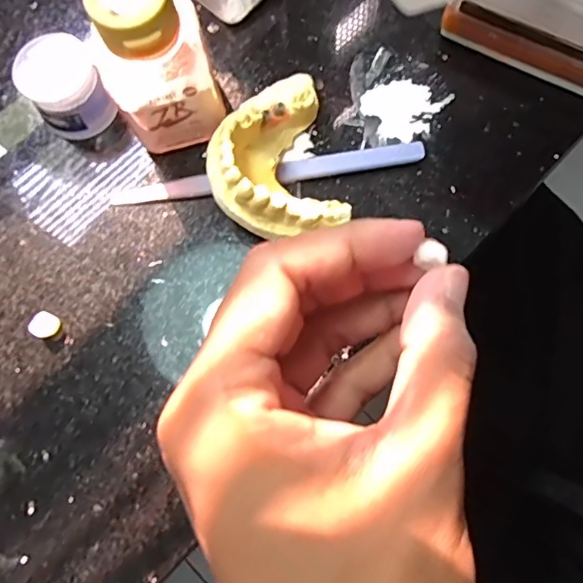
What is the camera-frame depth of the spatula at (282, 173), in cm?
23.2
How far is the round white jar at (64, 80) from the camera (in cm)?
22.9
